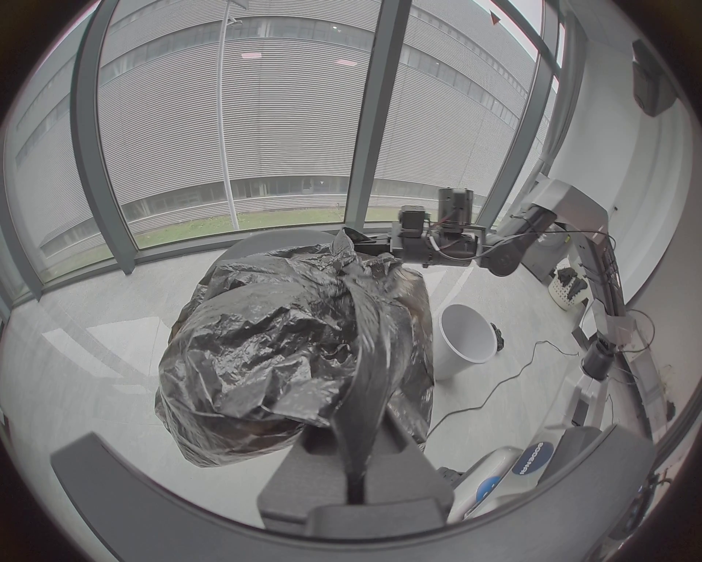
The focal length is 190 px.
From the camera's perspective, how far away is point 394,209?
1.211 metres

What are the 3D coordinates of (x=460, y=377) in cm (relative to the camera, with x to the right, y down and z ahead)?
(44.4, 38.7, 65.1)

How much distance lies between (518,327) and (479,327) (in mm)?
619

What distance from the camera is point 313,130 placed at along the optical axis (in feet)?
2.421

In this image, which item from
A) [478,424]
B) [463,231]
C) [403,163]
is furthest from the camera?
[403,163]

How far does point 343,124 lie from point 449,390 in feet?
4.136

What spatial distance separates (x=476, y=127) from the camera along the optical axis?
902mm

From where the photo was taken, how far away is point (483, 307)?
943 millimetres

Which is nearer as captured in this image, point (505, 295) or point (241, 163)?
point (241, 163)

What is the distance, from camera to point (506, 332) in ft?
2.765

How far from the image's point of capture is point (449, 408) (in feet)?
1.859

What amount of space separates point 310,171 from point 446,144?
0.879 metres

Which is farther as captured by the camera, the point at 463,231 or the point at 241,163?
the point at 241,163

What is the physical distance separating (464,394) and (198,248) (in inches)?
57.76

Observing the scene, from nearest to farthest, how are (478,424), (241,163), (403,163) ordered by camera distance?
(478,424) → (241,163) → (403,163)

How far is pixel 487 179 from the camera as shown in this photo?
124.7 cm

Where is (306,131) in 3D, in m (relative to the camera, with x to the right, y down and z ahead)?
(-0.207, -0.705, 0.730)

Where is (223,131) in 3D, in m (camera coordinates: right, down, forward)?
(-0.554, -0.654, 0.588)

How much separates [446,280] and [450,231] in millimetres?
820

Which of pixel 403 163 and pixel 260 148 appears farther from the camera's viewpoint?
pixel 403 163

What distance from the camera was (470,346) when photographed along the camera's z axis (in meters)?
0.603

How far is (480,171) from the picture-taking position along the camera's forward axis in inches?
46.15

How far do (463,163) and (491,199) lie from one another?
0.533 metres
